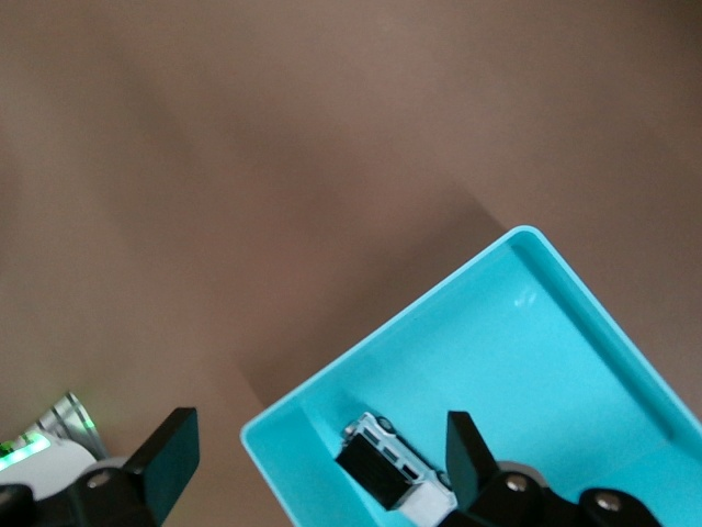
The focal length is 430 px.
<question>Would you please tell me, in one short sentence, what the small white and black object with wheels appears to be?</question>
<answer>It appears to be a toy vehicle, similar to a jeep or an off-road car.</answer>
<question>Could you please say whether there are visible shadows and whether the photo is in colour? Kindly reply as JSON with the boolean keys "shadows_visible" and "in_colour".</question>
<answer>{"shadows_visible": true, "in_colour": true}</answer>
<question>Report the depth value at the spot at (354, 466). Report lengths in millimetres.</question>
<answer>416</answer>
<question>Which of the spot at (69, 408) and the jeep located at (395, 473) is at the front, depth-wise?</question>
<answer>jeep located at (395, 473)</answer>
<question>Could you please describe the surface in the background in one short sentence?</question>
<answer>It is a plain, brownish surface with soft shadows across it.</answer>
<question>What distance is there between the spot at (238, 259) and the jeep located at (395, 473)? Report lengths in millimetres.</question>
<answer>290</answer>
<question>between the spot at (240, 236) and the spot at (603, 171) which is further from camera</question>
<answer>spot at (240, 236)</answer>
